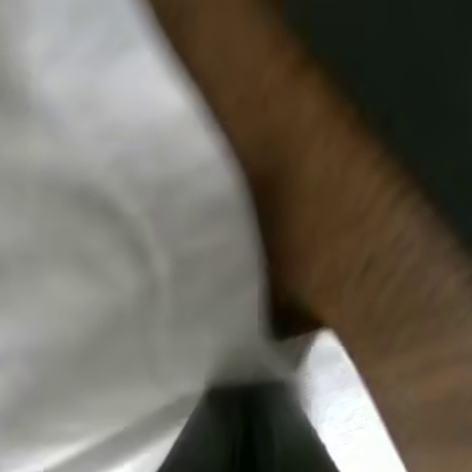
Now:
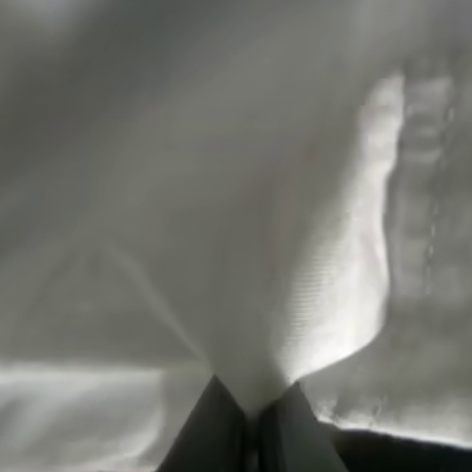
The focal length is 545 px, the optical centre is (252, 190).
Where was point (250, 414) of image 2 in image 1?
on the gripper
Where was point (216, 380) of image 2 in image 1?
on the gripper
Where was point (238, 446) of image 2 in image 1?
on the gripper
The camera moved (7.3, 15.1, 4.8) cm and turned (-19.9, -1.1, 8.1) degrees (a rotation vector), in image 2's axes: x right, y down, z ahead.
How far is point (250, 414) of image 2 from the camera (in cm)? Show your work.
In image 1: it moves with the camera, so can't triangulate
Depth ≈ 7.5 cm
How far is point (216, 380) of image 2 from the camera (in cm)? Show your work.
In image 1: it moves with the camera, so can't triangulate
Depth ≈ 8.4 cm
